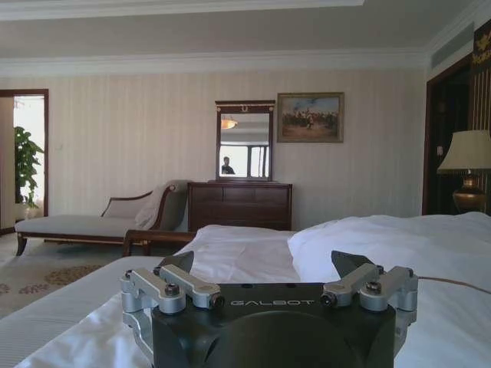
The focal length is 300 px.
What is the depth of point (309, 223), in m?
3.73
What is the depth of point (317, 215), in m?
3.73
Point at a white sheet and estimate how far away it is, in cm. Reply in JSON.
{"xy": [231, 254], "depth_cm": 119.0}
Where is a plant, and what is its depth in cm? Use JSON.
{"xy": [26, 149], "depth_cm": 467.6}
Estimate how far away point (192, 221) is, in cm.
341.4
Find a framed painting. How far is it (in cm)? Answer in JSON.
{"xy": [309, 116], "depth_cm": 370.5}
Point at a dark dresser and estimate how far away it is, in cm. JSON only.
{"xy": [234, 203], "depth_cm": 335.4}
